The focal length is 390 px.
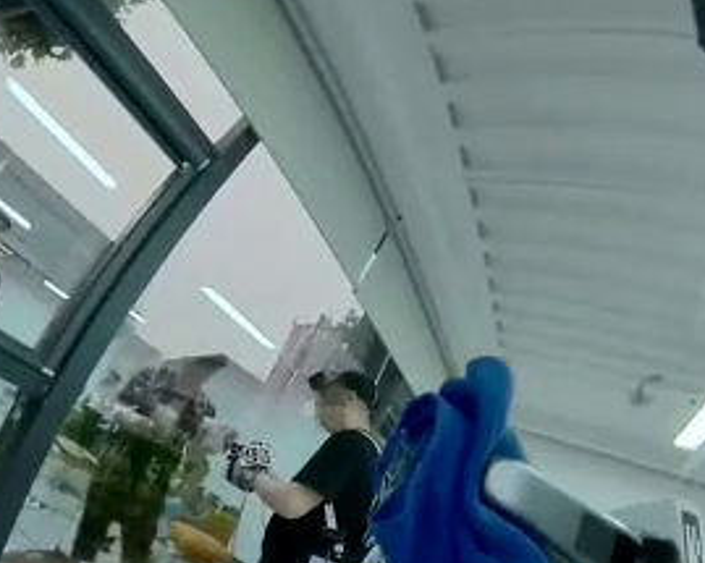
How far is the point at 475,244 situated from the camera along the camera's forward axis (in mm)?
2507

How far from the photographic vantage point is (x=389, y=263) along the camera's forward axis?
7.381 ft

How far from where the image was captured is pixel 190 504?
1409 millimetres

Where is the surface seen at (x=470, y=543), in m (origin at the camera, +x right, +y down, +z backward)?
(0.046, 0.096, -0.123)

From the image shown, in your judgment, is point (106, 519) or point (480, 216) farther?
point (480, 216)

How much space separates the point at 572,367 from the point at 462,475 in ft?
10.81

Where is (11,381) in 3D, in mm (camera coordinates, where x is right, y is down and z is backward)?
(-873, 186, -813)

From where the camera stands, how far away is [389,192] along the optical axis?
2102mm

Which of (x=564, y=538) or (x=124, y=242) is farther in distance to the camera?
(x=124, y=242)

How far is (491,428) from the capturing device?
0.15 metres

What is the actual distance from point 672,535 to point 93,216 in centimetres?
133.9

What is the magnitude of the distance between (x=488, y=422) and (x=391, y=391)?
253.3 cm

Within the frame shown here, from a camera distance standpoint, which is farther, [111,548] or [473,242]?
[473,242]

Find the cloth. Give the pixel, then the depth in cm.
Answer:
[457, 506], 13.3 cm

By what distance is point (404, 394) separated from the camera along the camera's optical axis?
2.73 metres

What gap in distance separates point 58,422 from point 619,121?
7.593 ft

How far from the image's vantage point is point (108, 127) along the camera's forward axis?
1.09m

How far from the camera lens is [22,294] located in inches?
35.29
